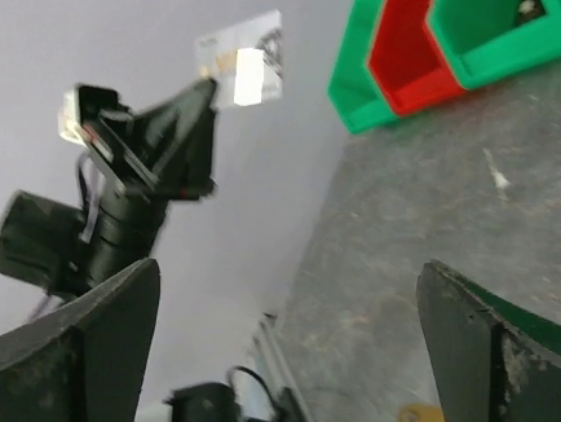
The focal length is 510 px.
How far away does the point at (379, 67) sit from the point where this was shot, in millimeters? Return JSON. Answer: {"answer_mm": 533}
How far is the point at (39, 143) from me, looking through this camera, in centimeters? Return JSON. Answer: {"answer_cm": 74.1}
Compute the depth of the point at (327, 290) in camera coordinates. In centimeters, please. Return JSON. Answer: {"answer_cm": 64.8}
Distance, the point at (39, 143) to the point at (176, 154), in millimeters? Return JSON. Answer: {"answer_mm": 466}
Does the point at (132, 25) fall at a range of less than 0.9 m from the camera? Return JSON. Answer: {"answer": true}
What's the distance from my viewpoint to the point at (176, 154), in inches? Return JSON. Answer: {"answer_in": 14.5}
